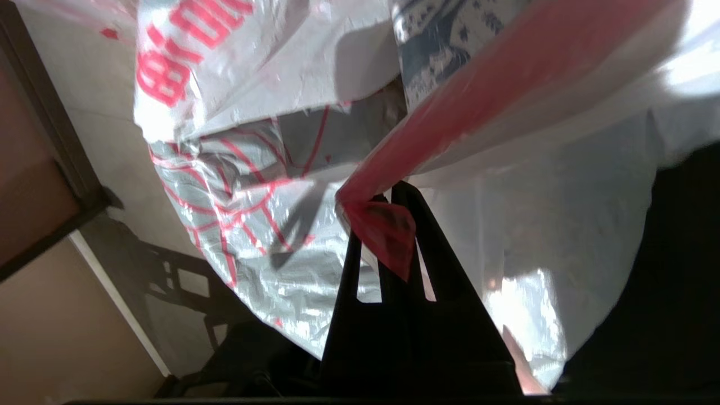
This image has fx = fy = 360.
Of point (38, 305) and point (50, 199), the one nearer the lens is point (50, 199).
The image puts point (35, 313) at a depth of 27.7 inches.
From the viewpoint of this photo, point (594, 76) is 4.5 inches away.
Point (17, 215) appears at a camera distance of 20.9 inches.
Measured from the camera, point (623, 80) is 4.6 inches away.
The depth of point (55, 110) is 21.3 inches.
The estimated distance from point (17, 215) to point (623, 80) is 28.5 inches.
